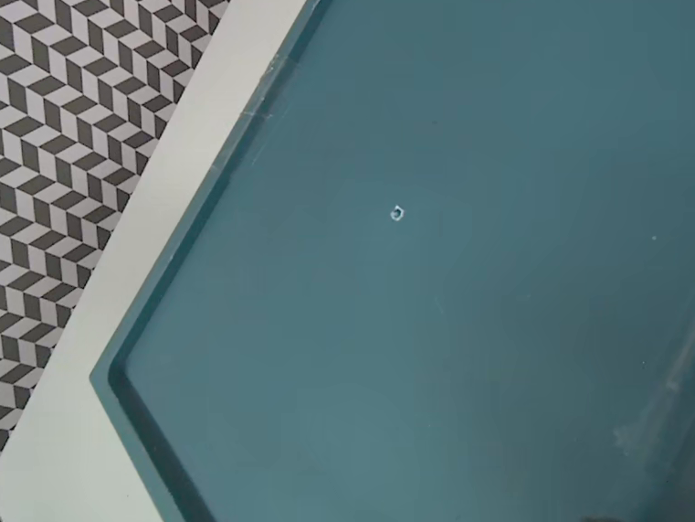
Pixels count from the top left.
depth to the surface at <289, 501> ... 160 millimeters
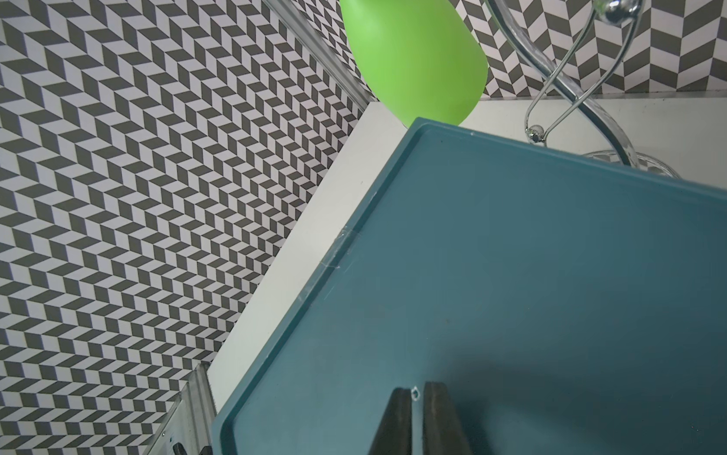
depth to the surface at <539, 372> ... 86 millimeters
